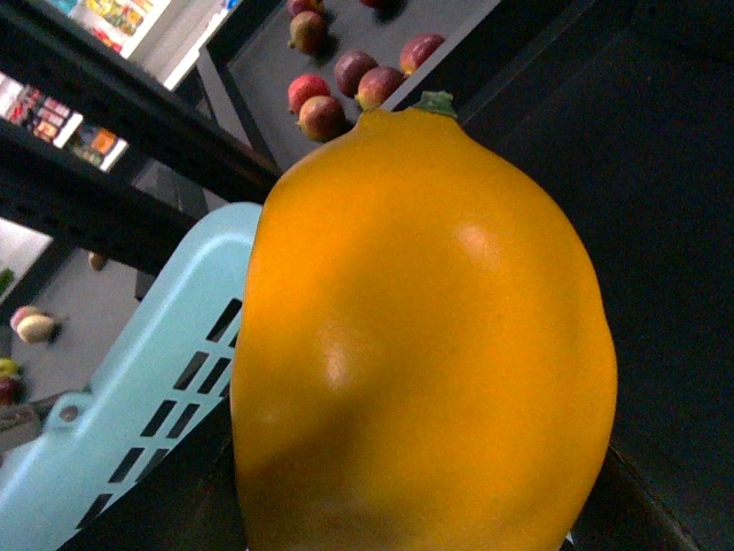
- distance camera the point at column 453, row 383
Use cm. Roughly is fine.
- It's 6 centimetres away.
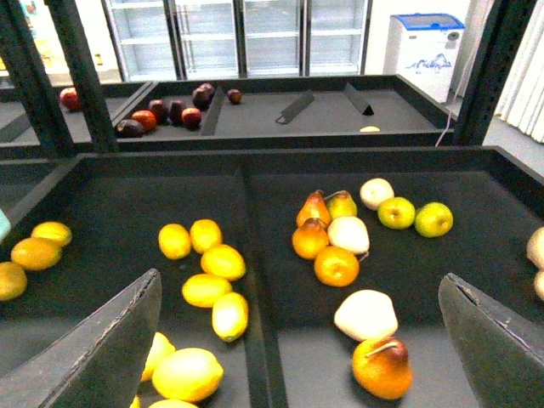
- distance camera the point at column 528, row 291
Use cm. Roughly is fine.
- It's 61 centimetres away.
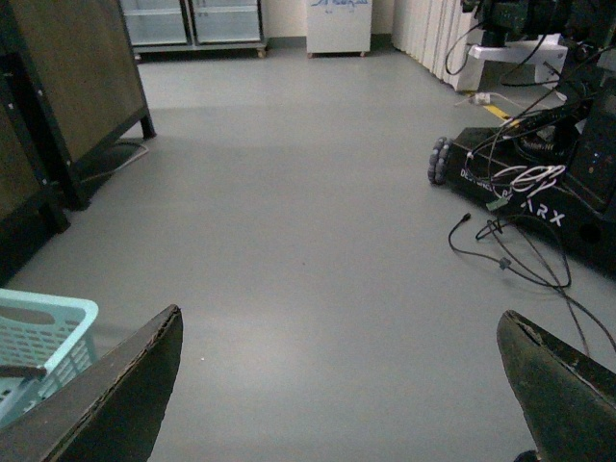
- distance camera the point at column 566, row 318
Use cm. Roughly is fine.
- It's 80 centimetres away.
